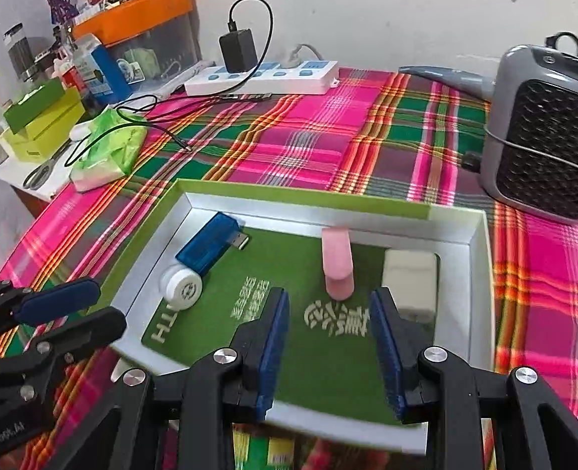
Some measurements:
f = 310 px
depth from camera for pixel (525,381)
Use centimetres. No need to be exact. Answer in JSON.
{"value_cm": 6}
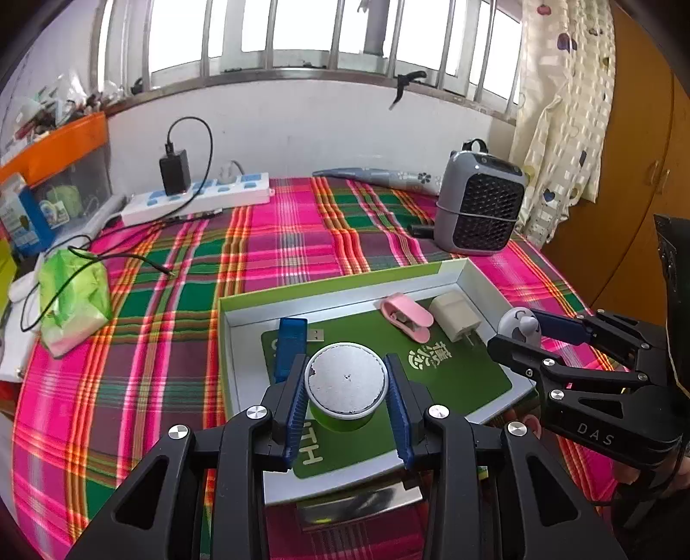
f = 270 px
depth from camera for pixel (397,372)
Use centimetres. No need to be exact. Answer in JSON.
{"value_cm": 10}
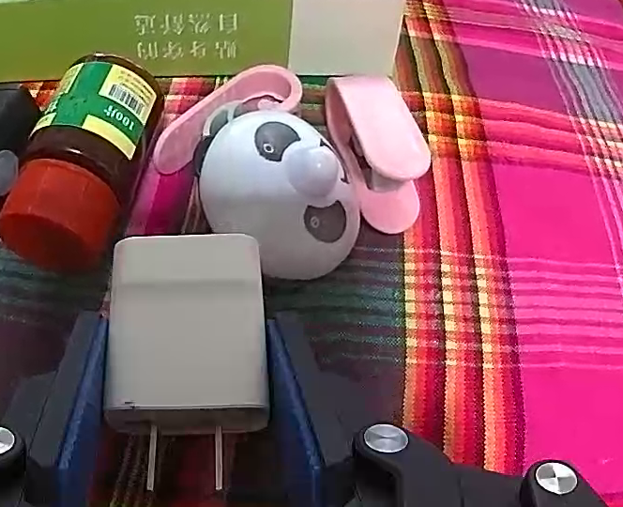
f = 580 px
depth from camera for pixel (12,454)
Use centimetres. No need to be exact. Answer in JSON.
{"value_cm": 7}
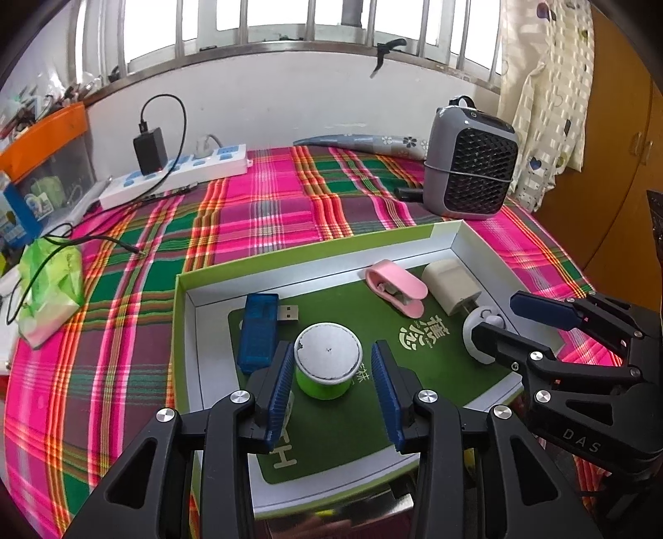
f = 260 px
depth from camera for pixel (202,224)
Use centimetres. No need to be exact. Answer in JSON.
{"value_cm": 24}
